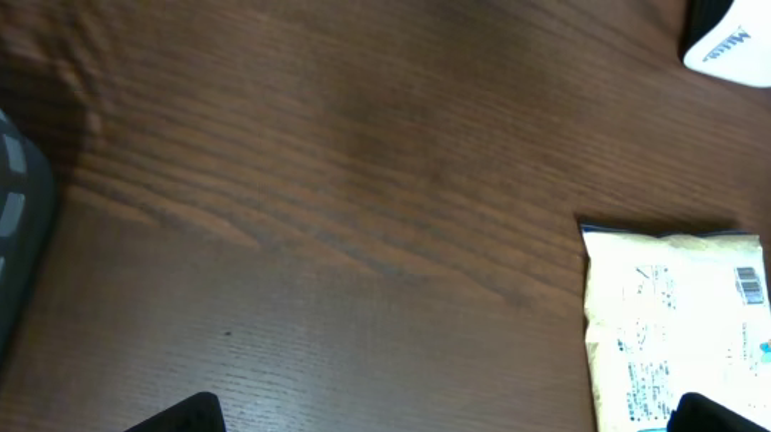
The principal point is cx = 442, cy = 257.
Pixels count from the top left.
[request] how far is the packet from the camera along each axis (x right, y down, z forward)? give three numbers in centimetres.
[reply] 15.5, 5.2, 29.9
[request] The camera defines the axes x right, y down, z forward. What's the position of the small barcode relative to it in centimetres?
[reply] 19.7, 1.5, 29.8
